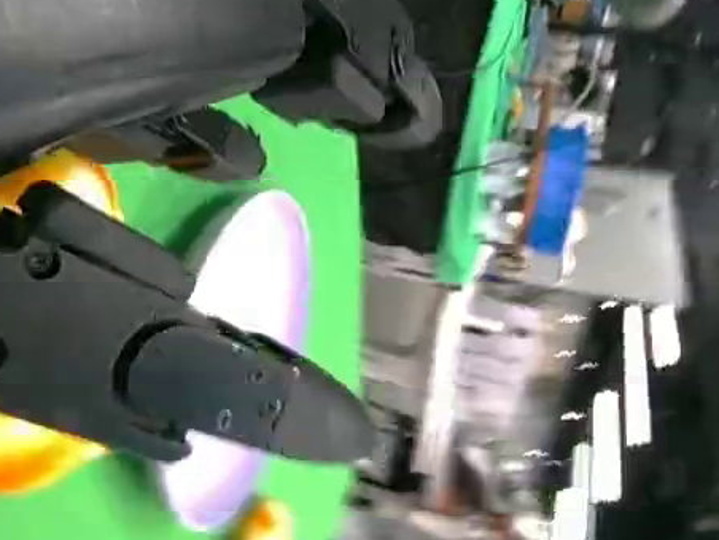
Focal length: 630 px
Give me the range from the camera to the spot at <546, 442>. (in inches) 192.6 inches.
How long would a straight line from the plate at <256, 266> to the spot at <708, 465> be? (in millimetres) 4832 millimetres.
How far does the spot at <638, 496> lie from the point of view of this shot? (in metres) 4.824 metres.
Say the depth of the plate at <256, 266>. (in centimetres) 41.0 centimetres.
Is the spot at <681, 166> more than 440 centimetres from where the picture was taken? No.
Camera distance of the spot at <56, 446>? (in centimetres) 19.2 centimetres.
